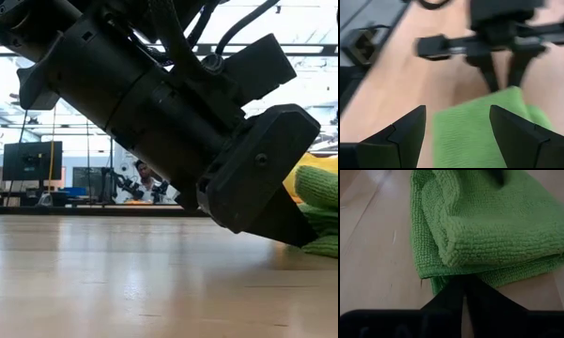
The towel at (484,126) is more remote from the camera than pixel (506,155) by 2.0 inches.
Of pixel (516,155) and pixel (451,26), the camera is closer to pixel (516,155).
The depth of pixel (366,117) is 7.7 inches.
Pixel (451,26) lies at a distance from the towel at (484,126) of about 8.7 inches.
The distance from the camera to pixel (376,138) comes out to 2.4 inches.
In camera coordinates, pixel (514,126) has a depth of 3.0 inches.
As far as I can tell, pixel (535,156) is 2.5 inches from the camera.
